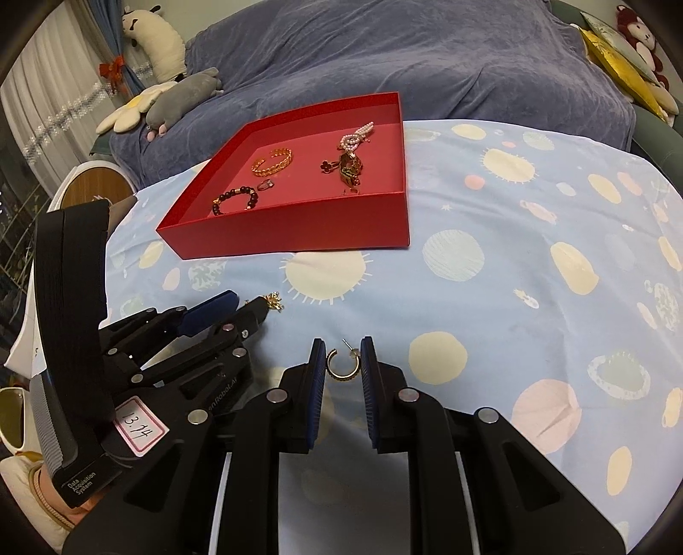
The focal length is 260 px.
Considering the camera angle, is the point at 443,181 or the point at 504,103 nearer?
the point at 443,181

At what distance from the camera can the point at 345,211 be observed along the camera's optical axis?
0.168 m

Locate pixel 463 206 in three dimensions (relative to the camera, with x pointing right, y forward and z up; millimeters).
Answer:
(104, 203, 60)

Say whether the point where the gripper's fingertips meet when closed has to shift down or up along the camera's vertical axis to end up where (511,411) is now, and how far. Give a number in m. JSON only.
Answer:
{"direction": "down", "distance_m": 0.038}

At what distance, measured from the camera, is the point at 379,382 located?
8.8cm

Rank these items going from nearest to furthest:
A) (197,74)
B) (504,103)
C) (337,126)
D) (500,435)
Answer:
(500,435)
(337,126)
(504,103)
(197,74)

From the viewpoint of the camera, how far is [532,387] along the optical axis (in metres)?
0.112

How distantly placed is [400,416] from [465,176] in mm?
235

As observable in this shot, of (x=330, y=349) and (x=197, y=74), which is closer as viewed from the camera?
(x=330, y=349)

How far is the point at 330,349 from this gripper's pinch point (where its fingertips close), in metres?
0.033

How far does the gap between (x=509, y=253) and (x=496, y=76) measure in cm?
74.0

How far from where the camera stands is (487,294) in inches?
6.09

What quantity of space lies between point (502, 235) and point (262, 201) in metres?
0.243

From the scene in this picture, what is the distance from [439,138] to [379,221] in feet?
0.655

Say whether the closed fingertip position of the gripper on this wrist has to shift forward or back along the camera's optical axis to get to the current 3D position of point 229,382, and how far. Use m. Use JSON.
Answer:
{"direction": "back", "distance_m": 0.028}

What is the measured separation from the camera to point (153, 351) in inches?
5.25

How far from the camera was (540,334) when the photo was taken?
0.127 meters

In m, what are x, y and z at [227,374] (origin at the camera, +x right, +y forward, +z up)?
(-0.051, 0.103, -0.043)

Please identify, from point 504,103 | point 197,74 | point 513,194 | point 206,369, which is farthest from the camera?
point 197,74

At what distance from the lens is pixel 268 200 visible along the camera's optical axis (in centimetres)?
27.6

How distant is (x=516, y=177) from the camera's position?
0.213 m

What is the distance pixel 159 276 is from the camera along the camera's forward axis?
0.818ft

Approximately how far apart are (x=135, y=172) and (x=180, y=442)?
1396mm

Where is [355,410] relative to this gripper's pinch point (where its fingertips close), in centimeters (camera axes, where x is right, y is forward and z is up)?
(0.6, 0.5, -3.8)

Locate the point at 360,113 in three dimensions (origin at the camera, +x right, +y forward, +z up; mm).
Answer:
(27, 315, 228)

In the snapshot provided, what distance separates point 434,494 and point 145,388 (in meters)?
0.117
